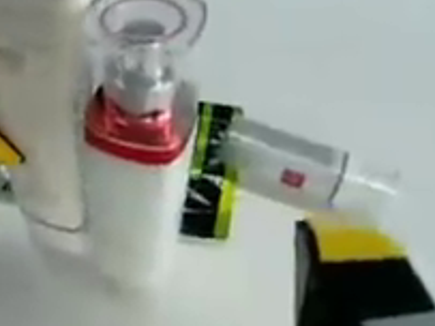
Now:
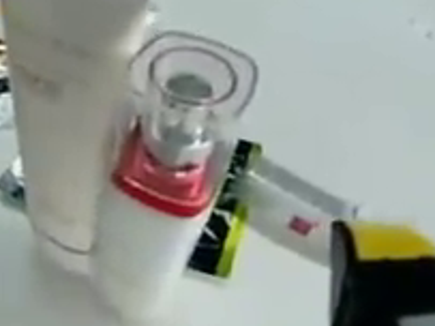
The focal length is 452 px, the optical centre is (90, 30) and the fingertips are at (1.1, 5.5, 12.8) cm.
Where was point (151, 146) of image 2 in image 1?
[117, 98]
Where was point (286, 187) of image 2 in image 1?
[272, 143]
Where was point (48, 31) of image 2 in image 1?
out of view
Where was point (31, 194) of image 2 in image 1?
[17, 183]
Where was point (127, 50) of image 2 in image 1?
[76, 5]
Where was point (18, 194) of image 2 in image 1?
[6, 187]
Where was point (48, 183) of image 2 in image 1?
[29, 163]
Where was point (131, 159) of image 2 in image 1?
[101, 115]
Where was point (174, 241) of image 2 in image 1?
[158, 196]
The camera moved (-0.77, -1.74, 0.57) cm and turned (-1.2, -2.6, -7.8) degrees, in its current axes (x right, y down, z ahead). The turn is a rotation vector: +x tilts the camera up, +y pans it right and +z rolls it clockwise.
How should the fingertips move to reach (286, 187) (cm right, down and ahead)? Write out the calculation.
Same point in image 1: (272, 143)
Lens distortion: too large to triangulate
Estimated depth: about 25.3 cm
Right of the camera: about 12.3 cm
Down from the camera: about 9.9 cm
Offset = (right, down, depth) - fingertips = (12.3, 9.9, 25.3) - (1.1, 5.5, 12.8) = (11.2, 4.4, 12.5) cm
If I closed now, would that point be between the fingertips? no
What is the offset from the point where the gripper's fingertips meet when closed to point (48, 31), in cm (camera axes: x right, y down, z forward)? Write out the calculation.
Same point in image 1: out of view, so can't triangulate
Estimated depth: about 15.2 cm
Right of the camera = (x - centre x) * depth / focal length = (48 - 90) * 15.2 / 452 = -1.4 cm
Down from the camera = (y - centre y) * depth / focal length = (31 - 30) * 15.2 / 452 = 0.0 cm
Offset = (right, down, depth) - fingertips = (-1.4, 0.0, 15.2) - (1.1, 5.5, 12.8) = (-2.5, -5.5, 2.4) cm
If I closed now, would that point be between the fingertips? no
